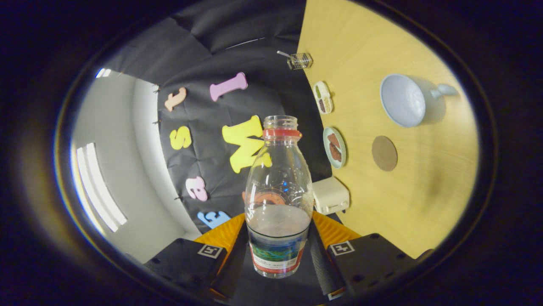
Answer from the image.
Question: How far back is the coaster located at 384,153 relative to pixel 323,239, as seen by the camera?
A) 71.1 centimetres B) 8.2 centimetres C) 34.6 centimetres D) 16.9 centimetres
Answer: D)

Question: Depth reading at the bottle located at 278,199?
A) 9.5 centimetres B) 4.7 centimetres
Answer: A)

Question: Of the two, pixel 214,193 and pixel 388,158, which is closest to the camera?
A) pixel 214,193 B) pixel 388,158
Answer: B)

